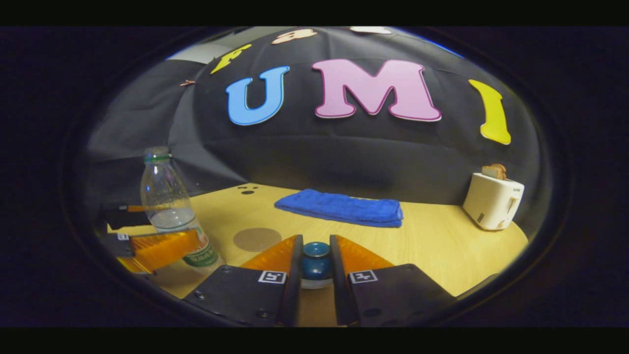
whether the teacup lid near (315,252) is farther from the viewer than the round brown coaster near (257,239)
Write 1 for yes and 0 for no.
0
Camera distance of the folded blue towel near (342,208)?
Roughly 389 mm.
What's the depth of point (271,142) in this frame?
Roughly 528 mm.
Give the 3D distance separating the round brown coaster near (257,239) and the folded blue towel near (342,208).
Roughly 231 mm.
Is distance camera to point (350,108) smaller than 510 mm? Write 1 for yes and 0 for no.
1
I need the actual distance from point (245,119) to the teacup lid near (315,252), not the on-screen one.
Roughly 623 mm.
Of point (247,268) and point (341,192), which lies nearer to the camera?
Point (247,268).
